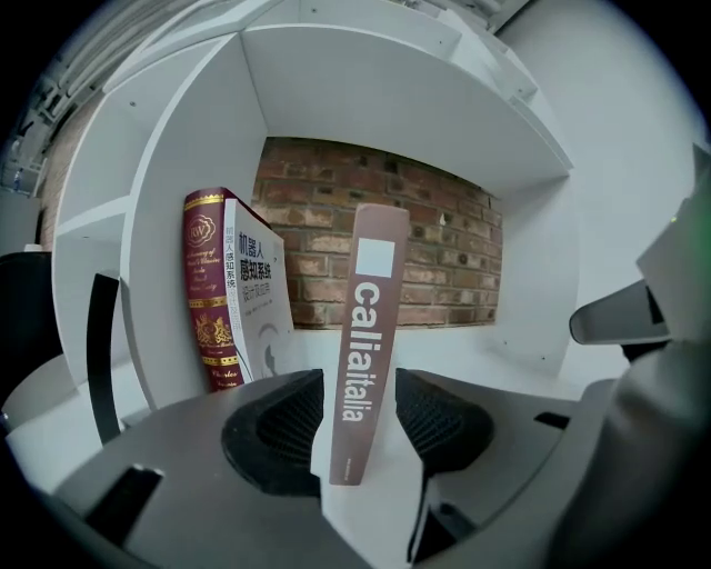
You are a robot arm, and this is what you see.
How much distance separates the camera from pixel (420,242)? Around 44.0 centimetres
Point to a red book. (203,290)
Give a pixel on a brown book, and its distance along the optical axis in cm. (364,335), 9.0 centimetres
